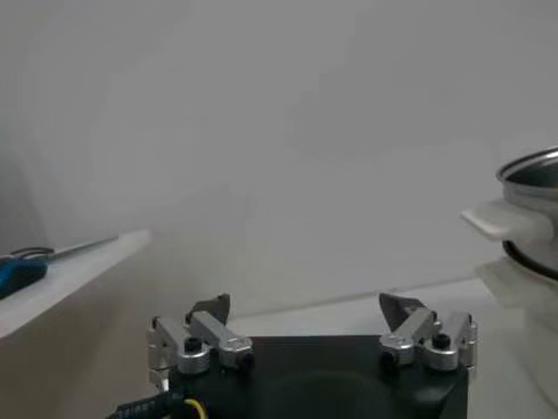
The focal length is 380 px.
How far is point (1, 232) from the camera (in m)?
0.73
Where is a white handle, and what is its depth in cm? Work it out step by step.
Location: (503, 221)
Endpoints: (462, 218), (550, 222)
Size in the image = √((550 - 462)² + (222 - 218)²) = 88 px
Actual size ≈ 7.4 cm
Distance from the camera = focal length × actual size / size in the image = 380 × 7.4 / 88 = 32.0 cm
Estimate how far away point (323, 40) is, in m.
0.60
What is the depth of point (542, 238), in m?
0.29
